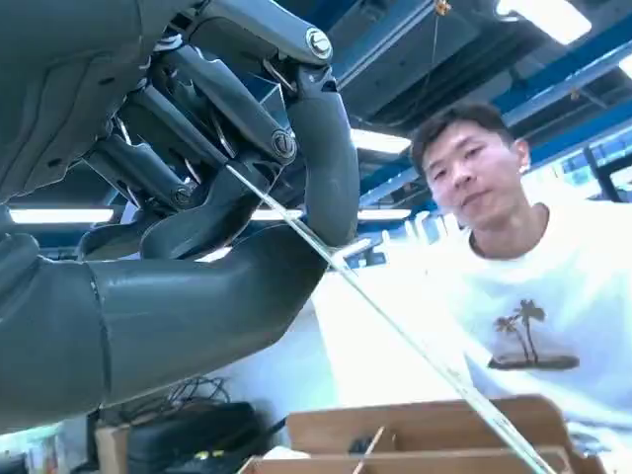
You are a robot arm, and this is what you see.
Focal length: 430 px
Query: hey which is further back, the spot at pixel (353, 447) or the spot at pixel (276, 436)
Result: the spot at pixel (276, 436)
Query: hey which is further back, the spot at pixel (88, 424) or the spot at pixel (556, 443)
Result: the spot at pixel (88, 424)
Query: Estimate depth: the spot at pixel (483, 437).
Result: 0.200 m
